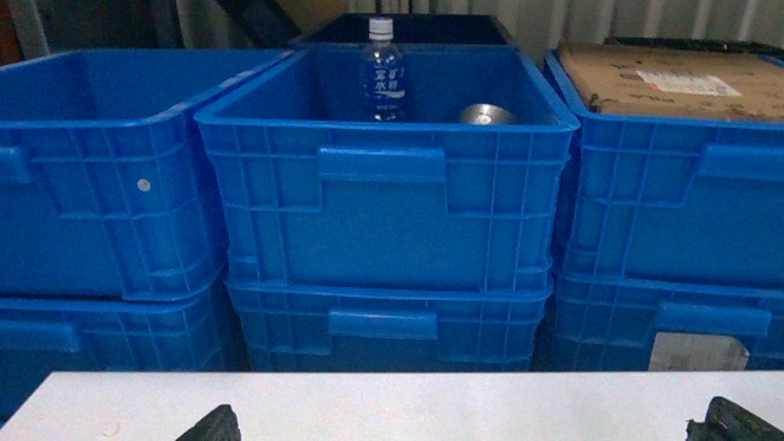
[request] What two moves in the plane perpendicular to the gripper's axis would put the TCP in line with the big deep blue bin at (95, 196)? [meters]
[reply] To line the gripper up with the big deep blue bin at (95, 196) in its own frame, it should move 0.266 meters left and 0.094 meters down.
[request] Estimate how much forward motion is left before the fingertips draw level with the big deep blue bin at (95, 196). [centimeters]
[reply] Something like 34.6 centimeters.
